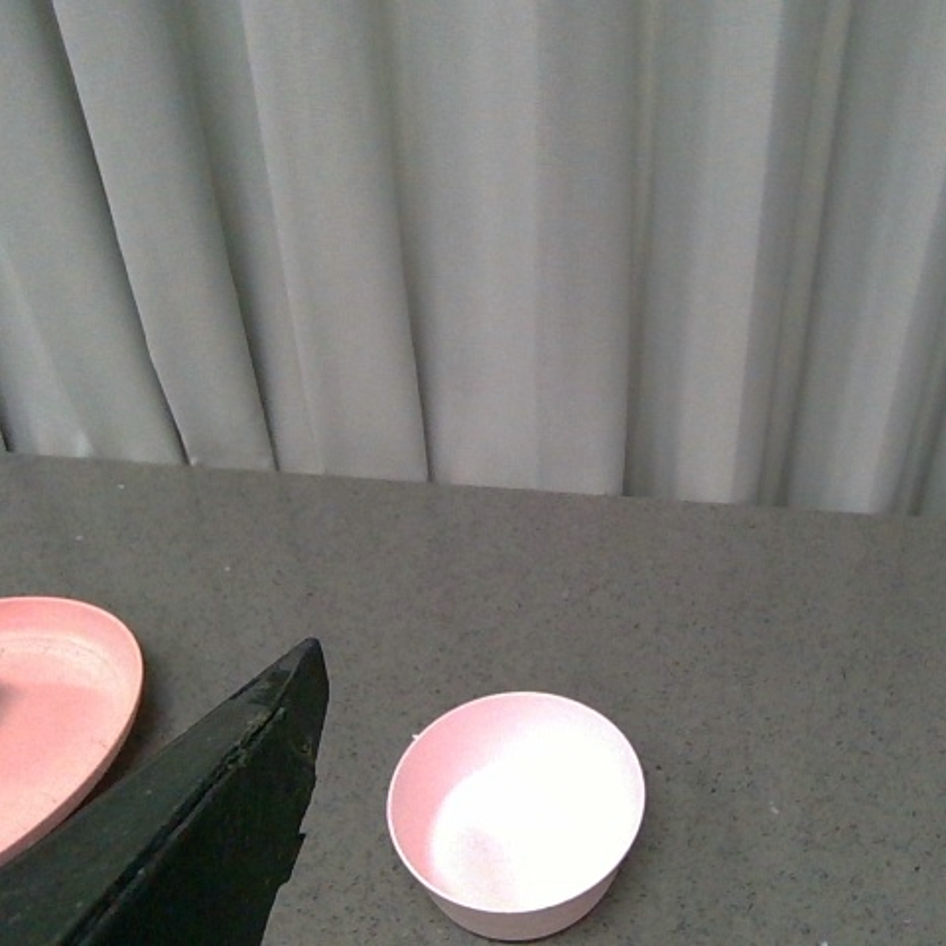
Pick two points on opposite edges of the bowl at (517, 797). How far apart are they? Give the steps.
True size ≈ 12.2 cm
Edges: (433, 723), (604, 893)
Apparent size = √((604 − 433)² + (893 − 723)²) = 241 px
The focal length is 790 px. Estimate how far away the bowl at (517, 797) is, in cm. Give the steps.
Depth = focal length × true size / apparent size = 790 × 12.2 / 241 = 40.0 cm
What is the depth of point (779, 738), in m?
0.45
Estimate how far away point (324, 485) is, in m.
0.69
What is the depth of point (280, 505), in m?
0.67
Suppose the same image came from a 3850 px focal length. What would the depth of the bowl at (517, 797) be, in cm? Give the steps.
Depth = focal length × true size / apparent size = 3850 × 12.2 / 241 = 194.9 cm
